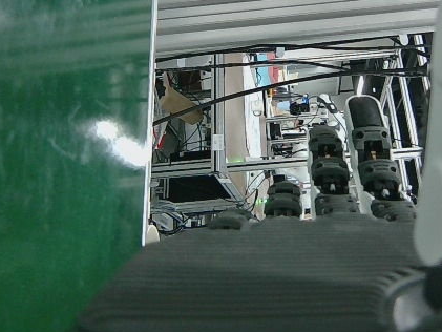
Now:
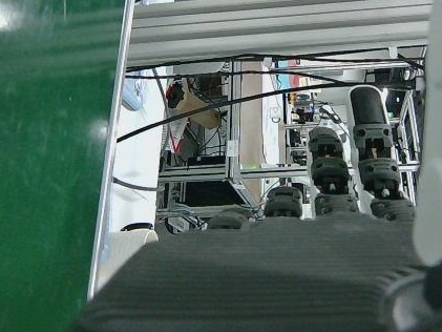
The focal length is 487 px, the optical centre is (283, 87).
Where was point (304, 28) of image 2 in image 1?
[312, 19]
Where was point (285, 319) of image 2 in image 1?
on the gripper
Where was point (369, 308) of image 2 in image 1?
on the gripper
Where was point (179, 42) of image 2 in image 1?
[184, 36]
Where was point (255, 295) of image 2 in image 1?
on the gripper
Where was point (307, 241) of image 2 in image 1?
on the gripper
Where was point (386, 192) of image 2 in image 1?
on the gripper
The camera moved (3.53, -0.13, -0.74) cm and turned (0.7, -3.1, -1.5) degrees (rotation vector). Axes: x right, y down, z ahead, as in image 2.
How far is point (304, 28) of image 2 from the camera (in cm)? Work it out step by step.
In image 1: (312, 19)
Lens distortion: small
Without the rotation = (312, 19) rotated by (-0.7, 3.1, 1.5) degrees = (340, 26)
Parallax in x = 340 − 304 = 36 px
Pixels from centre = 340 − 283 = 57 px
Depth = (focal length × move right − pixels from centre × move ahead) ÷ parallax = (487 × 3.53 − 57 × (-0.74)) ÷ 36 = (1719.11 − (-42.18)) ÷ 36 = 1761.29 ÷ 36 = 48.9 cm
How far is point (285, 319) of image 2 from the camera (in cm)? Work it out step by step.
In image 1: it moves with the camera, so can't triangulate
Depth ≈ 7.3 cm
